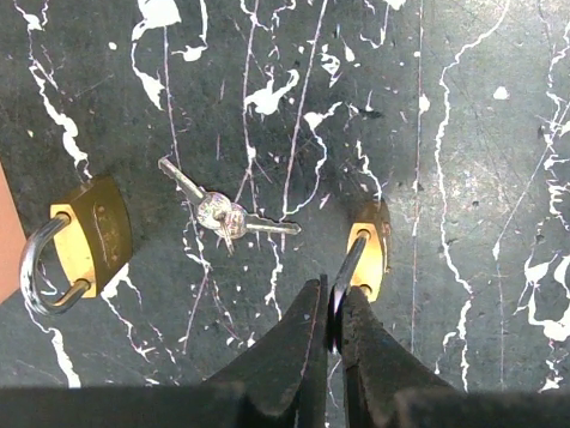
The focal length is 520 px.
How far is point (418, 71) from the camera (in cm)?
17.8
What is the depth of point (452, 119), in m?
0.184
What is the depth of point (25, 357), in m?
0.241
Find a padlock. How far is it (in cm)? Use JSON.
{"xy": [85, 228], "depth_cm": 17.8}
